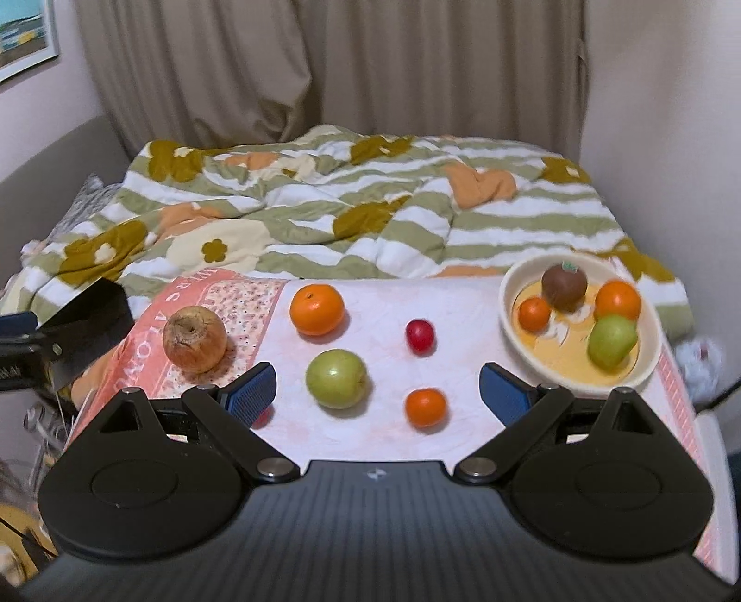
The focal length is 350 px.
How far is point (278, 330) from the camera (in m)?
0.377
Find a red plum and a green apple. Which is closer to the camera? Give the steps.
Red plum: at (420, 336), depth ≈ 33.3 cm
Green apple: at (337, 379), depth ≈ 27.9 cm
Compare the depths: 27.9 < 33.3
Closer: green apple
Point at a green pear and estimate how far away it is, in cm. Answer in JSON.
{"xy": [612, 341], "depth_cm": 27.2}
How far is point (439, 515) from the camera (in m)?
0.045
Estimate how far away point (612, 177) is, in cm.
95.8
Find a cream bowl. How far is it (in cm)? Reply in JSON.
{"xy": [649, 366], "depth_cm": 25.7}
